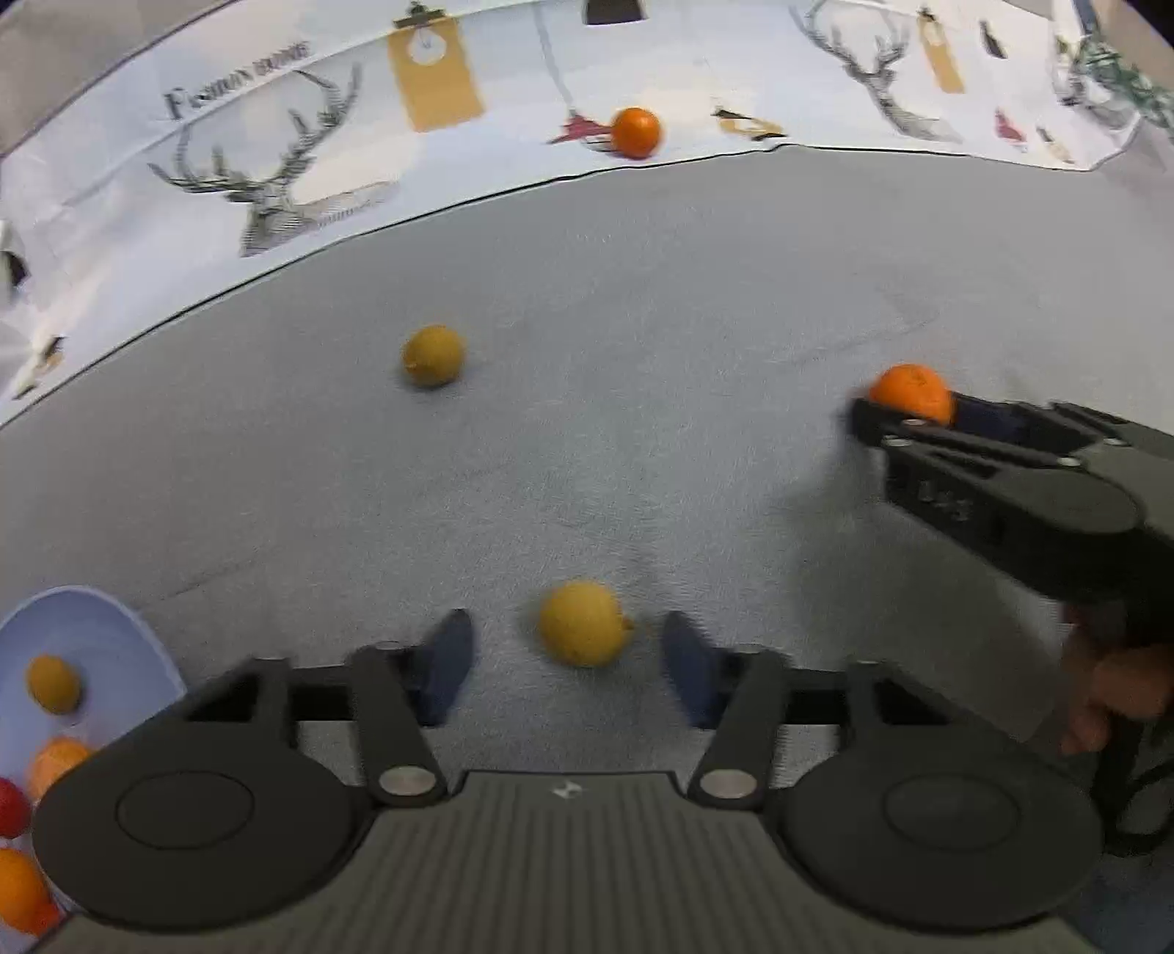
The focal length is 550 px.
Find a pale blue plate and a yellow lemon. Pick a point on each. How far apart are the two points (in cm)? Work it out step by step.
Pale blue plate: at (111, 624), depth ~ 14.1 cm
Yellow lemon: at (584, 622), depth ~ 14.6 cm
Difference in the image plane ~ 17.2 cm
Depth difference = 14.6 - 14.1 = 0.5 cm
Total distance = sqrt(difference in the image plane**2 + depth difference**2) = sqrt(17.2**2 + 0.5**2) = 17.2 cm
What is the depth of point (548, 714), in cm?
15.1
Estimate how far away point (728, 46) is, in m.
0.37
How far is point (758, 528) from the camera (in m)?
0.18
